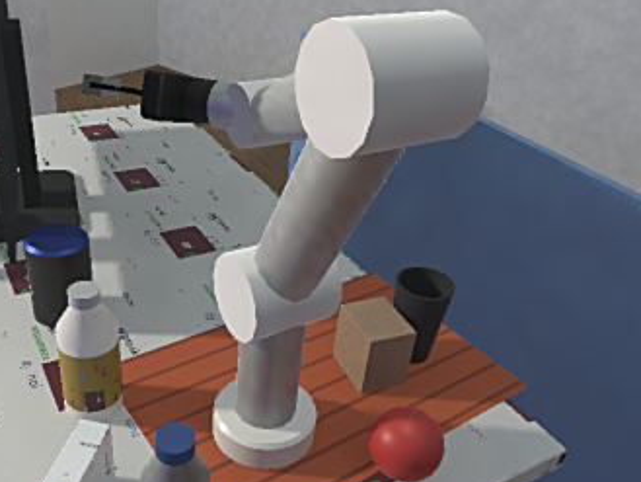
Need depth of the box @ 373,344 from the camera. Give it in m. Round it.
0.72
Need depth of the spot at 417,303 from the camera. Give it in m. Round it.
0.76
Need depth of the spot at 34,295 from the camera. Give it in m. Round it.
0.77
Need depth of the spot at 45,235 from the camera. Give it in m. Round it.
0.76
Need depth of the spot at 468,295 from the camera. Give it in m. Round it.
1.30
